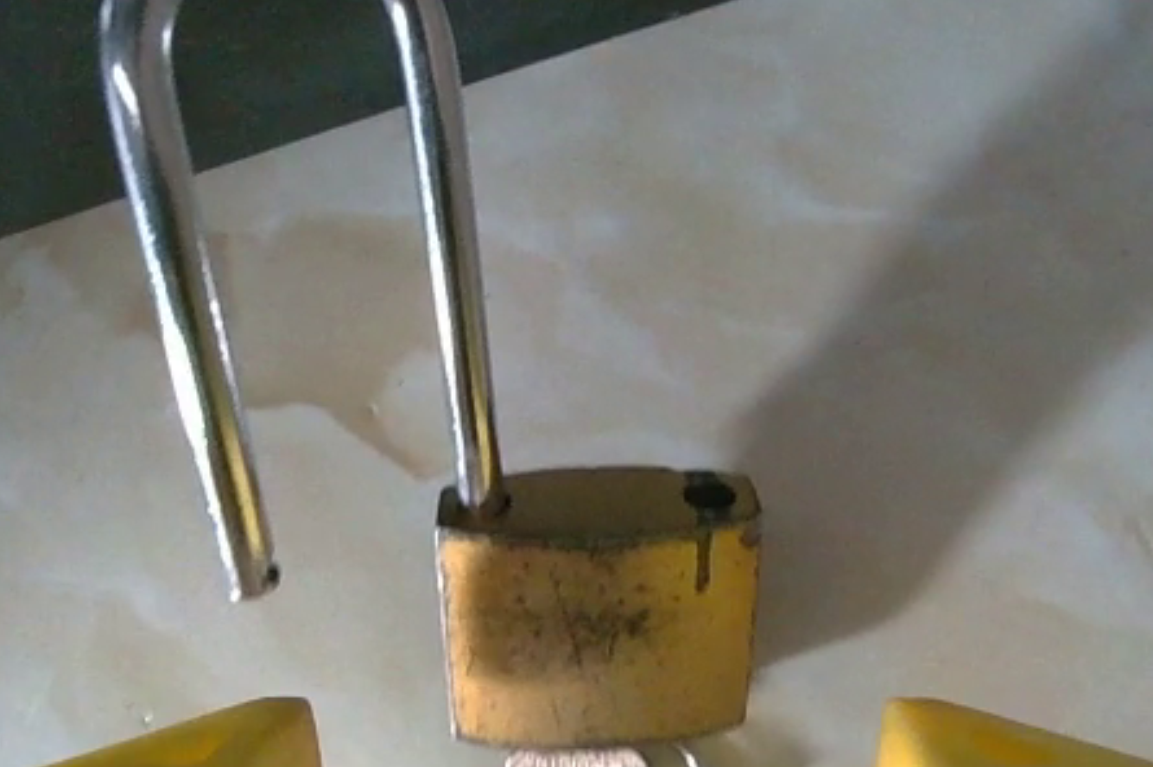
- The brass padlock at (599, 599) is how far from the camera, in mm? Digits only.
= 89
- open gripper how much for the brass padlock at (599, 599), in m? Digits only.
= 0.029
